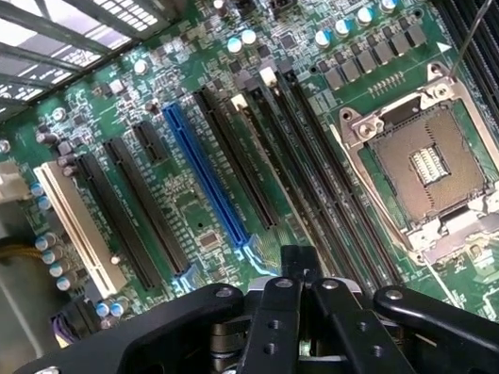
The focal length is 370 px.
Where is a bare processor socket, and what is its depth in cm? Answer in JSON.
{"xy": [426, 161], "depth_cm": 21.2}
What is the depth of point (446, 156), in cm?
21.1
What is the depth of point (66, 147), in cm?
22.3
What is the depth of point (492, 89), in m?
0.20
